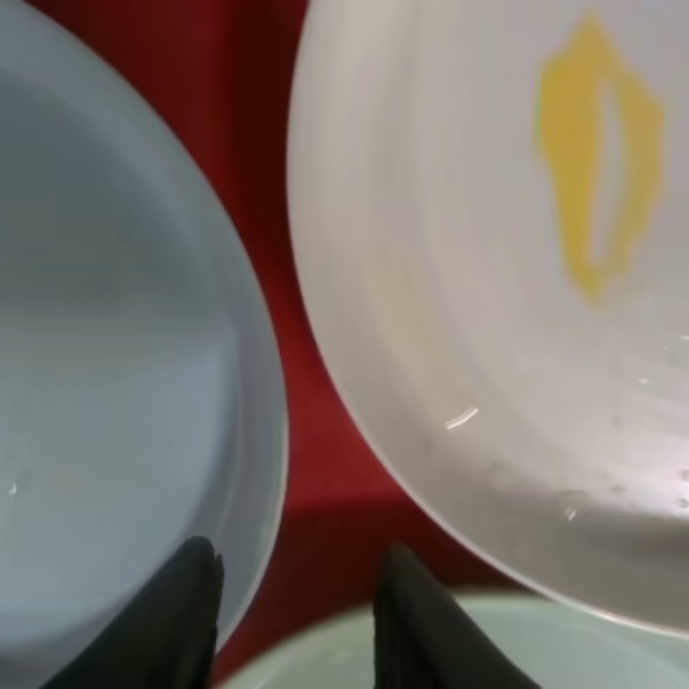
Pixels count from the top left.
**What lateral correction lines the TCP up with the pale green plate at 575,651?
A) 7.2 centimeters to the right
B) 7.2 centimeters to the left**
A)

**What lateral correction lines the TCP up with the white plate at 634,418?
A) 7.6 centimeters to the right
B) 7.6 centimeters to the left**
A)

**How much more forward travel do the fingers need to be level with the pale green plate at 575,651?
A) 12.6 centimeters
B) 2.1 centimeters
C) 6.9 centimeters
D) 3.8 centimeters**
D)

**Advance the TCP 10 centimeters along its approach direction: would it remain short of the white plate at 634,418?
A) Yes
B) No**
B)

